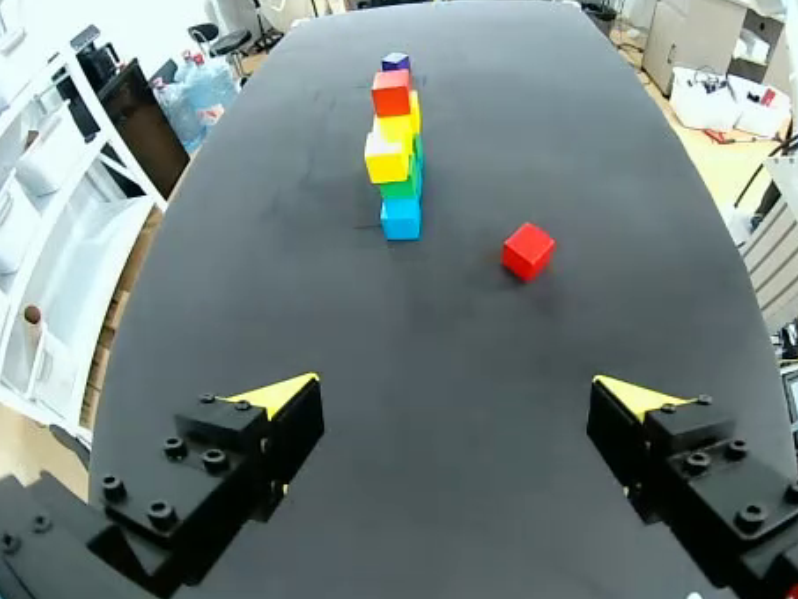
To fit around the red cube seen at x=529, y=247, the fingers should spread 4.4 cm.
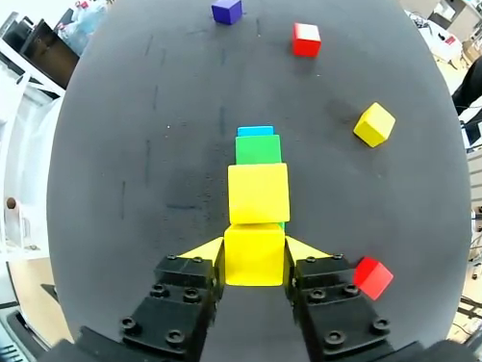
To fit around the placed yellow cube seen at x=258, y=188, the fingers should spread 3.1 cm.
